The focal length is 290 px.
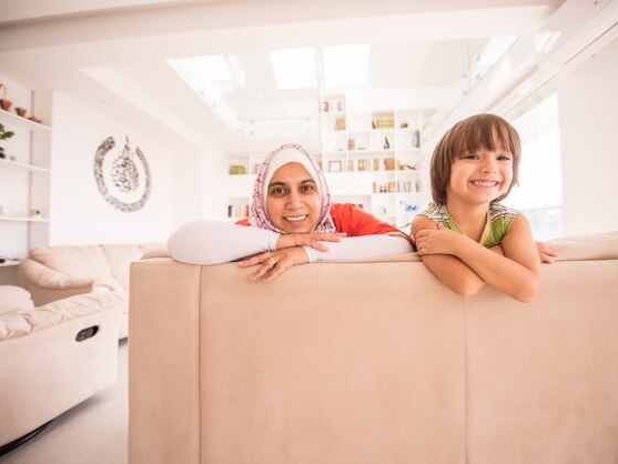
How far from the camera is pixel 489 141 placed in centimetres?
92

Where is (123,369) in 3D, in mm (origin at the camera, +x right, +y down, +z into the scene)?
(-1396, 1033, 2175)

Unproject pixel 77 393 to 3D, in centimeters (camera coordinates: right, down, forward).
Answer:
(-121, 84, 151)

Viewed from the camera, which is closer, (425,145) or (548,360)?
(548,360)

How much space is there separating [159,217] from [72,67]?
2.76 meters

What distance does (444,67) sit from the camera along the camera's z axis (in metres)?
5.49

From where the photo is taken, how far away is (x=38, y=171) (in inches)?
132

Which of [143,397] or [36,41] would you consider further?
[36,41]

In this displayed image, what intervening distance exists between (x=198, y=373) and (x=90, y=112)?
4.63 meters

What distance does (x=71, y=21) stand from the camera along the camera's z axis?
2717mm

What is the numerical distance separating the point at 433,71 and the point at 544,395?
6403 millimetres

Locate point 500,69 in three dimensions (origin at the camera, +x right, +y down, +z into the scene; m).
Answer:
(2.05, -1.74, 3.06)

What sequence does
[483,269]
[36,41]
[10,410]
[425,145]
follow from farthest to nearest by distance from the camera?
[425,145], [36,41], [10,410], [483,269]

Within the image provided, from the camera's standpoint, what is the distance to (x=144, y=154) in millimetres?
4991

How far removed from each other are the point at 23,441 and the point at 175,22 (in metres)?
3.19

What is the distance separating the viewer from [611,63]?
2.12 meters

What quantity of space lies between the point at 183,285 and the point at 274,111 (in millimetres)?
7001

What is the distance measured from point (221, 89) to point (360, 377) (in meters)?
6.81

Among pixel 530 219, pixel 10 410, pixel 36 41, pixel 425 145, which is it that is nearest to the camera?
pixel 10 410

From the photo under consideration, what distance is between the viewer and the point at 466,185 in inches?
37.5

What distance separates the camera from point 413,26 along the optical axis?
2619mm

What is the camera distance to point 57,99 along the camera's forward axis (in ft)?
11.5

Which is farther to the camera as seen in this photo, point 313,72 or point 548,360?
point 313,72
